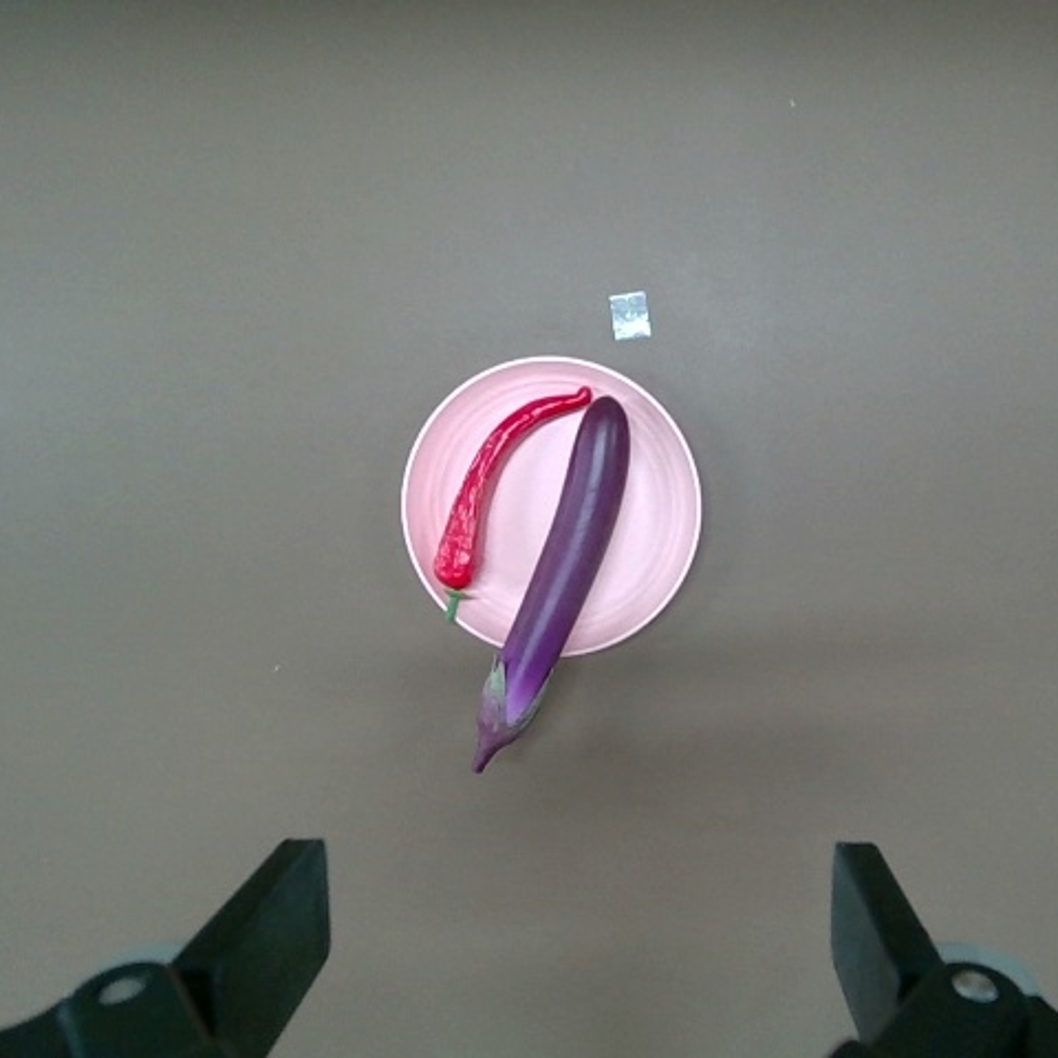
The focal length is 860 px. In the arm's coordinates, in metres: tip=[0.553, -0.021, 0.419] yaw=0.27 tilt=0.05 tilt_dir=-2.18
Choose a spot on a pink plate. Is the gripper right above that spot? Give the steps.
Pink plate: at (646, 563)
Spot straight below the gripper: (648, 555)
Offset right in the picture ≈ -0.002 m
Offset up in the picture ≈ -0.006 m
Picture right, in the arm's axes = (cos(yaw), sin(yaw)) = (cos(0.27), sin(0.27)) = (0.964, 0.267)
Picture up, in the arm's axes = (-sin(yaw), cos(yaw)) = (-0.267, 0.964)
Move = offset right × picture right + offset up × picture up = -0.002 × (0.964, 0.267) + (-0.006) × (-0.267, 0.964) = (0.000, -0.006) m
Goal = tip + move = (0.553, -0.021) + (0.000, -0.006) = (0.553, -0.027) m
Distance to move = √(0.000² + (-0.006)²) = 0.006 m
Lined up (within 0.02 m)? 0.006 < 0.02, so yes
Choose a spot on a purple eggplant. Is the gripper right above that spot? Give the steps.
Purple eggplant: at (598, 468)
Spot straight below the gripper: (648, 555)
Offset right in the picture ≈ -0.030 m
Offset up in the picture ≈ 0.059 m
Picture right, in the arm's axes = (cos(yaw), sin(yaw)) = (cos(0.27), sin(0.27)) = (0.964, 0.267)
Picture up, in the arm's axes = (-sin(yaw), cos(yaw)) = (-0.267, 0.964)
Move = offset right × picture right + offset up × picture up = -0.030 × (0.964, 0.267) + 0.059 × (-0.267, 0.964) = (-0.045, 0.049) m
Goal = tip + move = (0.553, -0.021) + (-0.045, 0.049) = (0.508, 0.028) m
Distance to move = √((-0.045)² + 0.049²) = 0.067 m
Lined up (within 0.02 m)? 0.067 ≥ 0.02, so no
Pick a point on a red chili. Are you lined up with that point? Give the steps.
Red chili: at (457, 556)
Spot straight below the gripper: (648, 555)
Offset right in the picture ≈ -0.125 m
Offset up in the picture ≈ 0.003 m
Picture right, in the arm's axes = (cos(yaw), sin(yaw)) = (cos(0.27), sin(0.27)) = (0.964, 0.267)
Picture up, in the arm's axes = (-sin(yaw), cos(yaw)) = (-0.267, 0.964)
Move = offset right × picture right + offset up × picture up = -0.125 × (0.964, 0.267) + 0.003 × (-0.267, 0.964) = (-0.121, -0.030) m
Goal = tip + move = (0.553, -0.021) + (-0.121, -0.030) = (0.432, -0.051) m
Distance to move = √((-0.121)² + (-0.030)²) = 0.125 m
Lined up (within 0.02 m)? 0.125 ≥ 0.02, so no
